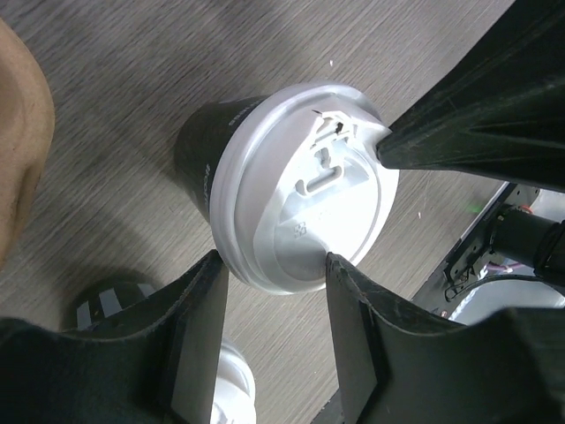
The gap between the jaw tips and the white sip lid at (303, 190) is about 3.6 centimetres.
